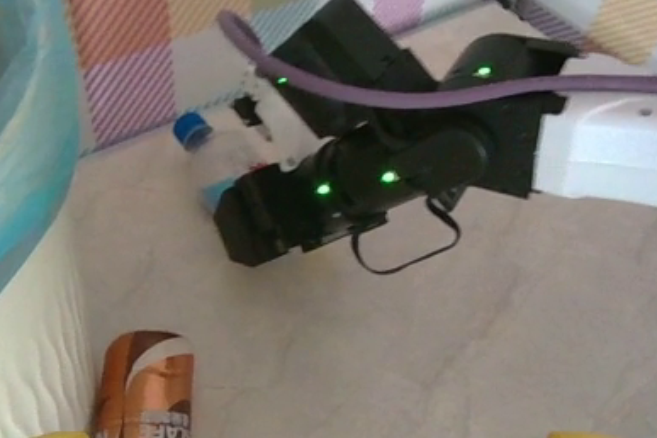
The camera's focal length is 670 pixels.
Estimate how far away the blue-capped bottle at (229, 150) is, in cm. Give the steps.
Physical size ≈ 6.4 cm
Edge pixels: (190, 166), (252, 141)
Size in the image = √((252 - 190)² + (166 - 141)²) = 67 px
Distance = focal length × physical size / size in the image = 670 × 6.4 / 67 = 64.0 cm
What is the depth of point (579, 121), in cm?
30.8
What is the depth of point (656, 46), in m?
0.806
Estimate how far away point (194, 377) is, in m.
0.485
